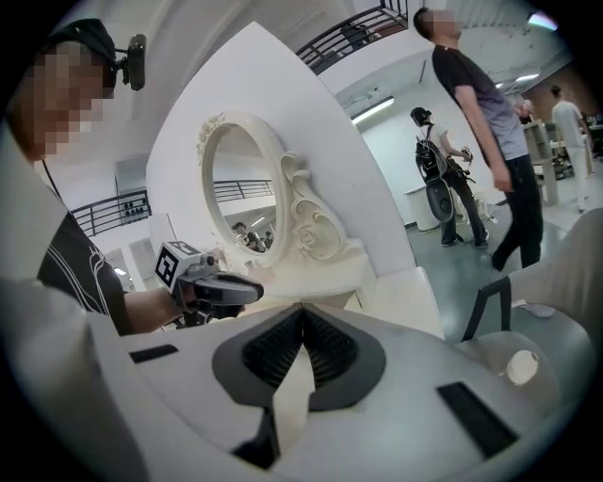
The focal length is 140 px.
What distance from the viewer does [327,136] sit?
0.342 meters

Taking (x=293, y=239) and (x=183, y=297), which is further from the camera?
(x=293, y=239)

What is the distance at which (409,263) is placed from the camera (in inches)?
13.02

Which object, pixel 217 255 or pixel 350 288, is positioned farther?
pixel 217 255

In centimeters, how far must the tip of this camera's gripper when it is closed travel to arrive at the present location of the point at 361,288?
20.8

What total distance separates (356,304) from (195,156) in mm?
1008

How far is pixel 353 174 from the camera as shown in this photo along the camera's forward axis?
34.3 centimetres

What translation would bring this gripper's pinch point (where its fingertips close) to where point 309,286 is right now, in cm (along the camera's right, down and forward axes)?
(2.1, 6.7, 22.3)

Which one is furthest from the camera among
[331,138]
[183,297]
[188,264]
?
[331,138]

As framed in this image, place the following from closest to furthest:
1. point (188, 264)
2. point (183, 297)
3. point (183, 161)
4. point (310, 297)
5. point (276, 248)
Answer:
point (183, 297), point (188, 264), point (310, 297), point (276, 248), point (183, 161)

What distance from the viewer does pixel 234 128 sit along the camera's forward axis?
0.458 m

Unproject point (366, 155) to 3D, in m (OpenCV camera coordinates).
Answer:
(0.157, -0.204, 0.315)

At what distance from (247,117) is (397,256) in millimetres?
651

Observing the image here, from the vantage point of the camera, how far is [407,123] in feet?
6.139

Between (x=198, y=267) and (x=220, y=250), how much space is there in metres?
0.588

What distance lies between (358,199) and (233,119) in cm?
53.1

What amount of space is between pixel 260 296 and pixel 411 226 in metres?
3.141

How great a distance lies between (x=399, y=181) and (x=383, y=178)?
270.7 centimetres

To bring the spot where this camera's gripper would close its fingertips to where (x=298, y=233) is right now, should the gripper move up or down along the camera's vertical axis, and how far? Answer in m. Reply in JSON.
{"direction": "up", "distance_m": 0.061}

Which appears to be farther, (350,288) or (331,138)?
(331,138)

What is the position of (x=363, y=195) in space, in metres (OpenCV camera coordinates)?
(0.154, -0.107, 0.346)

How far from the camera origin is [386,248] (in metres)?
0.349

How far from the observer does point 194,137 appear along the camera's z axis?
0.603 metres

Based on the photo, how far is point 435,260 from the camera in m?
1.338

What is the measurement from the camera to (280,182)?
390mm

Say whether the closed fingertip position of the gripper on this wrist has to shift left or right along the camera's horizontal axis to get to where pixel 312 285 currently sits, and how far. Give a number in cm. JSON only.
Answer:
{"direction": "right", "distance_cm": 2.7}

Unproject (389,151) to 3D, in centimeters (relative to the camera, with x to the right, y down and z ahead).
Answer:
(162.1, -161.8, 221.6)
